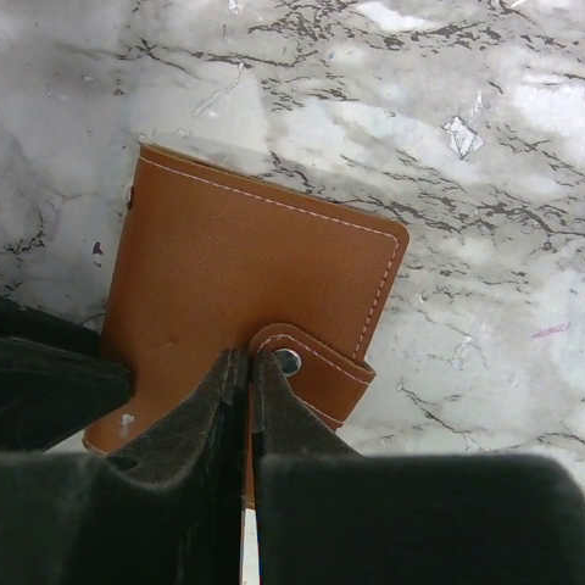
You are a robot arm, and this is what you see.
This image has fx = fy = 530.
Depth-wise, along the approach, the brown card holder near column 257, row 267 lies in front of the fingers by 0.024 metres.
